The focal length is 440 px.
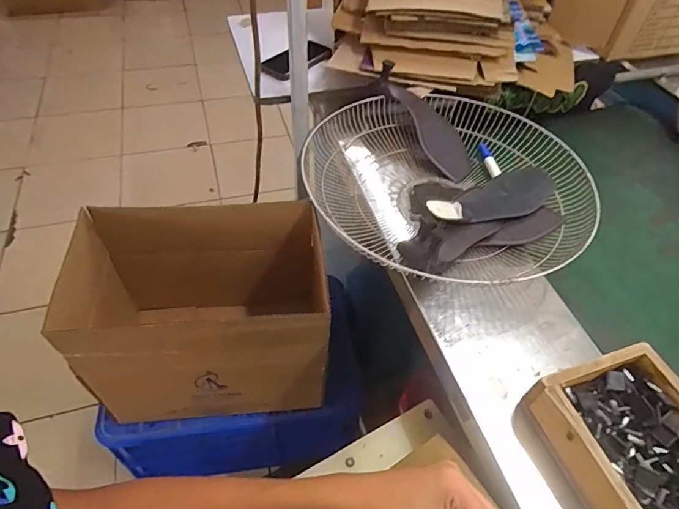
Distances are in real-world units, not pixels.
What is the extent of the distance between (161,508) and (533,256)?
535 millimetres

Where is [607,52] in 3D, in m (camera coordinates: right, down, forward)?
(0.614, -0.462, 1.017)

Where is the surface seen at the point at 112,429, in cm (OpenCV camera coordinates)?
(-48.3, 37.3, 94.5)

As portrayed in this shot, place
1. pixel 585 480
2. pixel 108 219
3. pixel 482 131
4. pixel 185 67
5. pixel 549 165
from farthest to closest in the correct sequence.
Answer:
pixel 185 67 > pixel 108 219 > pixel 482 131 > pixel 549 165 > pixel 585 480

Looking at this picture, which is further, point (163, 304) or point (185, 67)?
point (185, 67)

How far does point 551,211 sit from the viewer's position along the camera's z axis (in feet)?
2.226

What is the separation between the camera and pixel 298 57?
2.662 feet

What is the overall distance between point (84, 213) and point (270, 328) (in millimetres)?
460

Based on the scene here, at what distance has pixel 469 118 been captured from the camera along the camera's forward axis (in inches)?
31.96

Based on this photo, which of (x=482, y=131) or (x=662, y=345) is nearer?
(x=662, y=345)

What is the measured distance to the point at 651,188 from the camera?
84.8 cm

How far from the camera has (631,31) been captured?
98.3 centimetres

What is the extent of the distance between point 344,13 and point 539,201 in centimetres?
56.8

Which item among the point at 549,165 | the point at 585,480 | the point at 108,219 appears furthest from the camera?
the point at 108,219

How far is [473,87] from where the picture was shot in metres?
0.828

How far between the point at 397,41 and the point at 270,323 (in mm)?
603

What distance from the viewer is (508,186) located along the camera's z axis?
2.336 ft

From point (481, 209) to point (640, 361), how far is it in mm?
286

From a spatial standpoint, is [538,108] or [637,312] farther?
[538,108]

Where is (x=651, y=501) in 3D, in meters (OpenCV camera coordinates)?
(0.295, 0.234, 0.420)

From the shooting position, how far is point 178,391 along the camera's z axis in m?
0.876

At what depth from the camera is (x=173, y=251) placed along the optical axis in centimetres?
98.7

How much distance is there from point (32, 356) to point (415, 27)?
5.042ft
